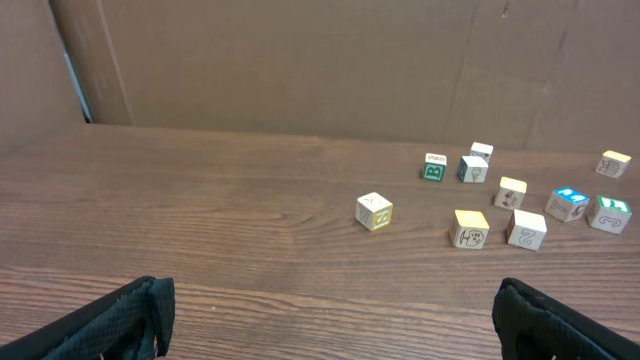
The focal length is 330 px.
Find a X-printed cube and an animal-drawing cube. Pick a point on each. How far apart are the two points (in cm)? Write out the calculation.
X-printed cube: at (434, 160), depth ≈ 47.9 cm
Animal-drawing cube: at (567, 203), depth ≈ 39.6 cm
Difference across the image ≈ 14.8 cm
Depth difference = 47.9 − 39.6 = 8.3 cm
Total distance = √(difference across the image² + depth difference²) = √(14.8² + 8.3²) = 17.0 cm
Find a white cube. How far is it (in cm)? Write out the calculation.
Location: (527, 225)
Edge pixels: (522, 247), (531, 213)
Apparent size = √((531 − 522)² + (247 − 213)²) = 35 px
Real size ≈ 3.9 cm
Distance = focal length × real size / apparent size = 330 × 3.9 / 35 = 36.8 cm
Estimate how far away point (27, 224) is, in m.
0.379
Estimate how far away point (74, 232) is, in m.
0.368
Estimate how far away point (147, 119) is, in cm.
68.9
